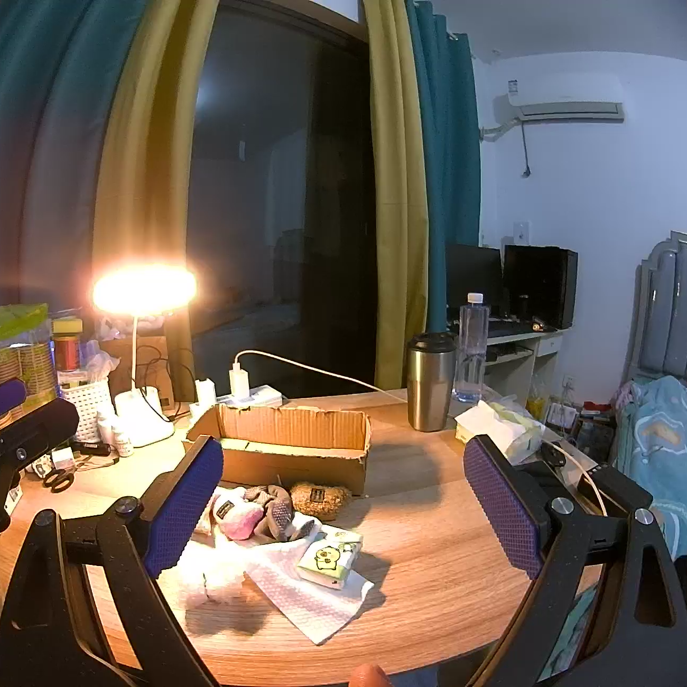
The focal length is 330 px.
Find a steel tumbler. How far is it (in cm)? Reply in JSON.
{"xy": [431, 354], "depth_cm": 51.5}
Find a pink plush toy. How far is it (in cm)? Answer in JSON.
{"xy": [237, 516], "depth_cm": 31.5}
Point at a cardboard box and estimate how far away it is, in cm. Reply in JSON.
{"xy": [322, 461], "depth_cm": 38.0}
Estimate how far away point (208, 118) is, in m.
0.836
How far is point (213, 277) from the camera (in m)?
0.925
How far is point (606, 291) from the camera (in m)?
1.479
